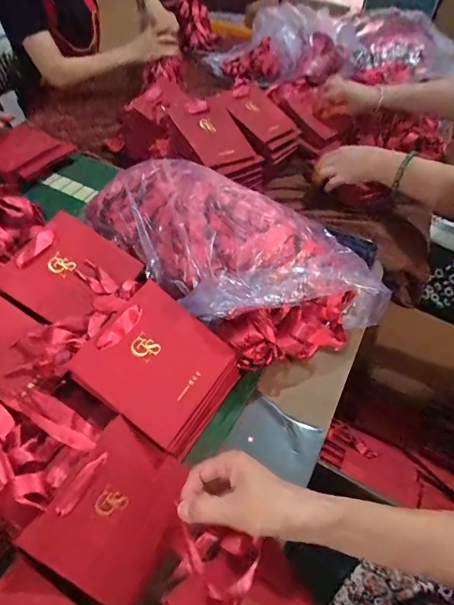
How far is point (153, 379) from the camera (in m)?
0.455
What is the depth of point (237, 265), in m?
0.533
